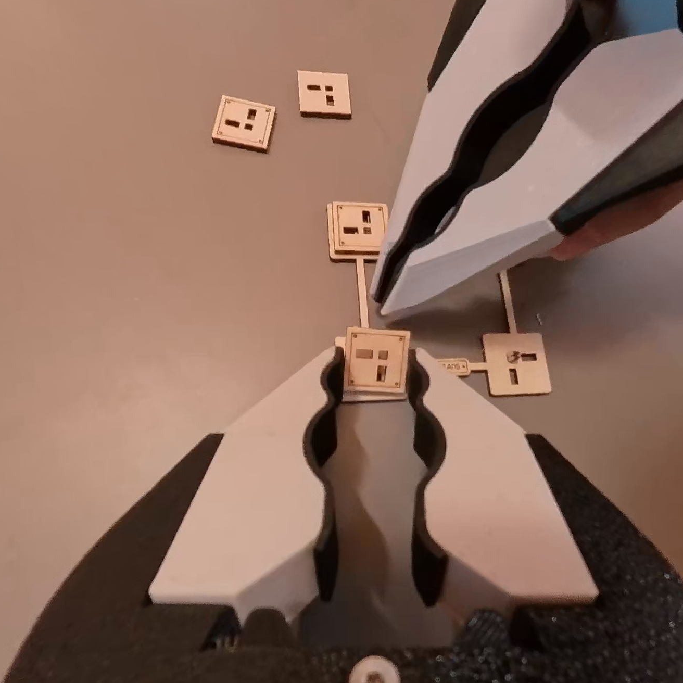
Checking the surface at column 169, row 116 against the surface at column 220, row 568, the farther from the camera turns out to be the surface at column 169, row 116.
Going straight from the surface at column 169, row 116 to the surface at column 317, row 308 covers 105 millimeters.
Weighing the surface at column 219, row 72 against the surface at column 77, row 303 for camera distance, the nearer is the surface at column 77, row 303.
As the crow flies, the surface at column 567, row 304 to the surface at column 219, row 72 is 183 millimeters.
The surface at column 317, row 308 has a depth from the camera of 168 millimeters.
